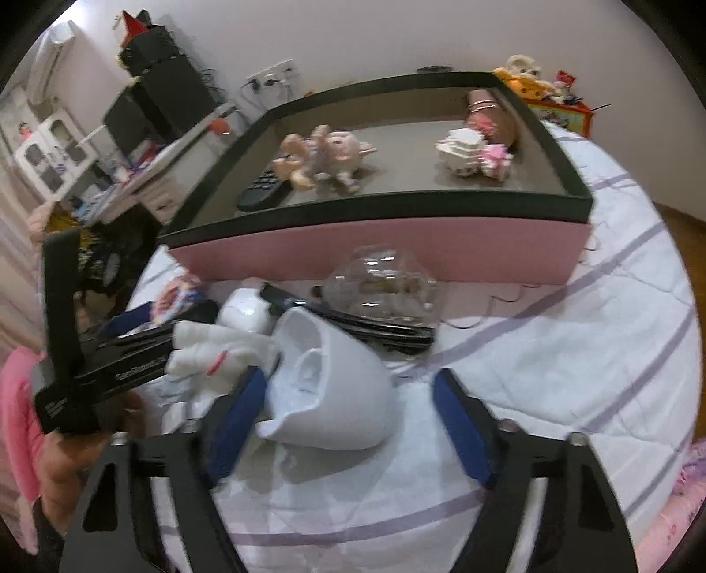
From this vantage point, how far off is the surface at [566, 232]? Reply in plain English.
The surface at [566, 232] has a depth from the camera of 89mm.
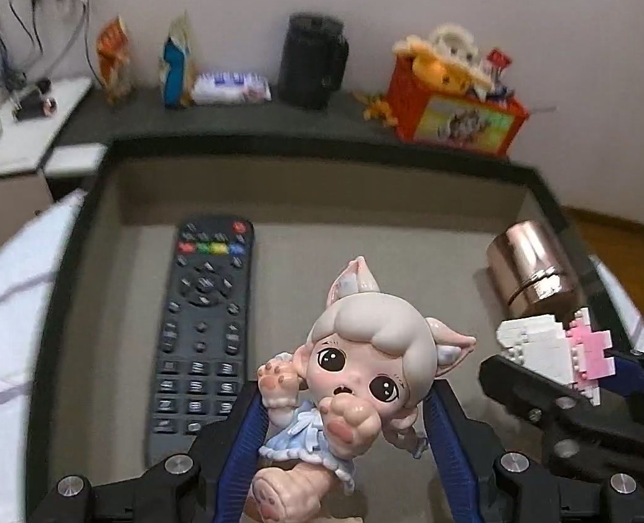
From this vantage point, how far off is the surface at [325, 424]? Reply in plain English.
The surface at [325, 424] has a depth from the camera of 90mm.
